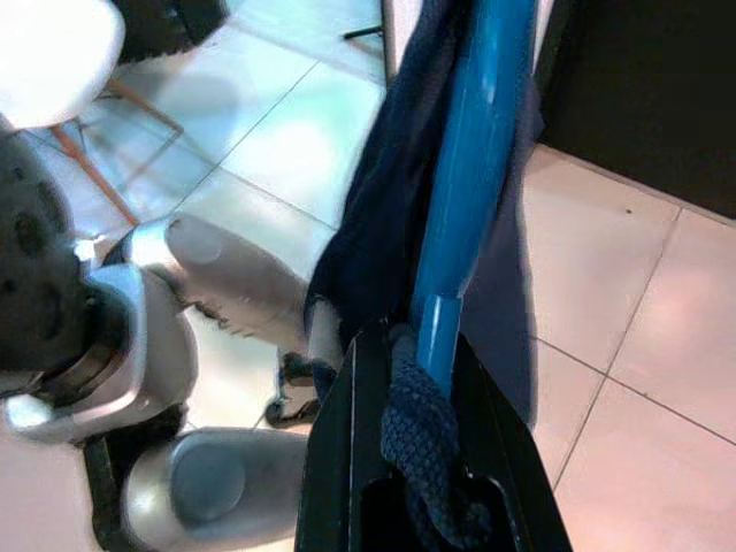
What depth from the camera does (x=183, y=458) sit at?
0.293 metres

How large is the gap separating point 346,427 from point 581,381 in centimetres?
89.3

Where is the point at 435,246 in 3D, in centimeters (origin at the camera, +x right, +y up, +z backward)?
(1.2, 0.4, -7.9)

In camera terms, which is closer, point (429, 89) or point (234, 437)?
point (429, 89)

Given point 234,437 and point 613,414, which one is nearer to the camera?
point 234,437

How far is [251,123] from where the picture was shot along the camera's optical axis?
1189 mm

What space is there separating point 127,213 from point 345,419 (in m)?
1.189

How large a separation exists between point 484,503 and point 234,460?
30.1 centimetres

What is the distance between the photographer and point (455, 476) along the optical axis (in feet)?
0.204

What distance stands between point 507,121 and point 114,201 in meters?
1.226

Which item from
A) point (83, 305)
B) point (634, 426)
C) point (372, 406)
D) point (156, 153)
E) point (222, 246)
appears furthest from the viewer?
point (156, 153)

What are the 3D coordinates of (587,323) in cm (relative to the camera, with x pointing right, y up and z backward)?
(42.7, -10.6, -88.5)

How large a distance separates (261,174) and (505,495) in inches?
43.80

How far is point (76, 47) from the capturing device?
0.922 m

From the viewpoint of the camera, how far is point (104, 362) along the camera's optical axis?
26.4 centimetres

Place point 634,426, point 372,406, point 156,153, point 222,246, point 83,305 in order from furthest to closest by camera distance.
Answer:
point 156,153 → point 634,426 → point 222,246 → point 83,305 → point 372,406

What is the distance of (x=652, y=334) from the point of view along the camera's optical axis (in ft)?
2.845

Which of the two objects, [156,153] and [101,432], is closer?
[101,432]

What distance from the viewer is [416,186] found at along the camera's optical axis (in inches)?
3.69

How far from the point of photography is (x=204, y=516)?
0.293 meters

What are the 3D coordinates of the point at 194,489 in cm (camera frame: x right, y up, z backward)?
(-11.1, -14.1, -29.2)

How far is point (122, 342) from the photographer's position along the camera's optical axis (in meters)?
0.275
